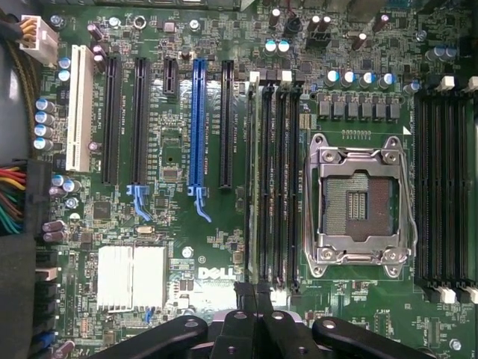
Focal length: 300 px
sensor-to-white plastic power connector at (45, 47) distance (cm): 20
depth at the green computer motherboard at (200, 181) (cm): 20
